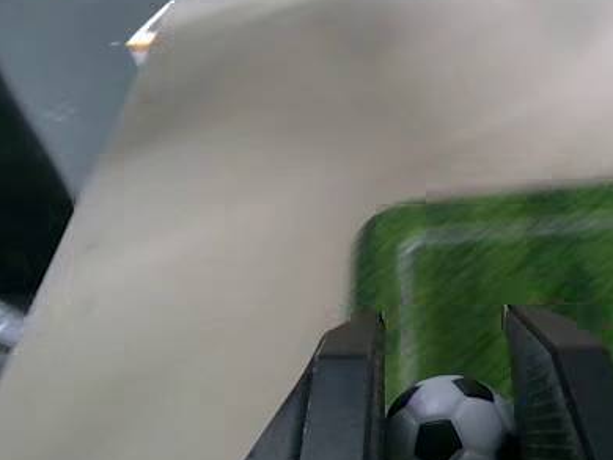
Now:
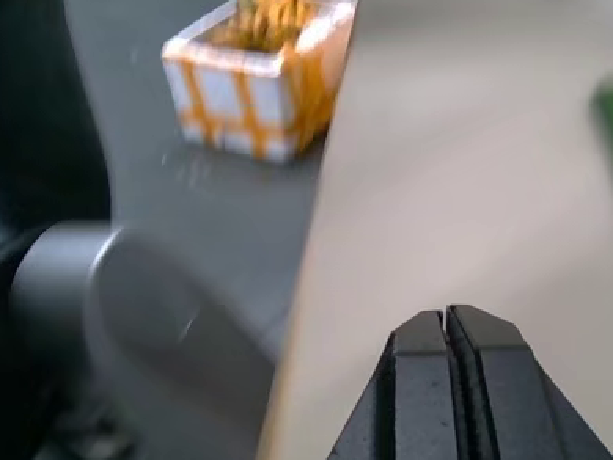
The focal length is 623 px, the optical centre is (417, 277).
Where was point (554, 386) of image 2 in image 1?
on the gripper
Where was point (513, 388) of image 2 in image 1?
on the gripper
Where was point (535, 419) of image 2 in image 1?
on the gripper
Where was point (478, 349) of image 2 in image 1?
on the gripper
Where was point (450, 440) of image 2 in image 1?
on the gripper
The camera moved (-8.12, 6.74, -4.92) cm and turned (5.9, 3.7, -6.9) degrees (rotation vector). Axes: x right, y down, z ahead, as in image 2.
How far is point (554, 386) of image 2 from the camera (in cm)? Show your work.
In image 1: it moves with the camera, so can't triangulate
Estimated depth: about 7.3 cm
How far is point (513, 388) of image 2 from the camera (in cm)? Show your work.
In image 1: it moves with the camera, so can't triangulate
Estimated depth: about 7.1 cm
